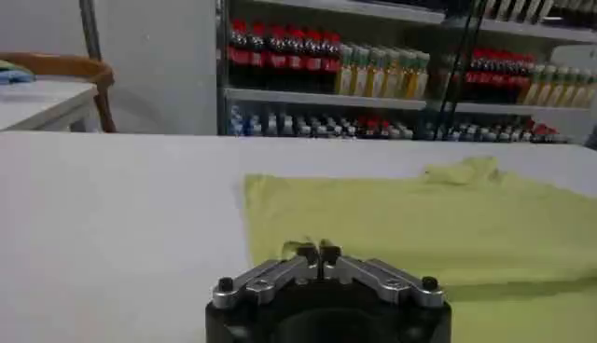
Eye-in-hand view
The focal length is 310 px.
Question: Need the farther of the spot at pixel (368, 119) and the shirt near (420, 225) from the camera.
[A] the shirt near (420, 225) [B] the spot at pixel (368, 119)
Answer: B

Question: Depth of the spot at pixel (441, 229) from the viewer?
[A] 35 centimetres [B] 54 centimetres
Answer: A

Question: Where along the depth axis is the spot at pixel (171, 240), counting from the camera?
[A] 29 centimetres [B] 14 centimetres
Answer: A

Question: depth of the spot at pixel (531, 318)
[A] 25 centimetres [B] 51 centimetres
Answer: A

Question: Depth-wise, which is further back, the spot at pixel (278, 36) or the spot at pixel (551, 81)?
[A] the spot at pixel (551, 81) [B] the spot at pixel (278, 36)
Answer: A

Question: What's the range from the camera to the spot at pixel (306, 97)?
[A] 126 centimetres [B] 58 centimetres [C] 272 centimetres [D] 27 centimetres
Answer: A

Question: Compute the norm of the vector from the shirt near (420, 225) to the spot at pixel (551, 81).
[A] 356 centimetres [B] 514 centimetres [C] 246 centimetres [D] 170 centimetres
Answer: D

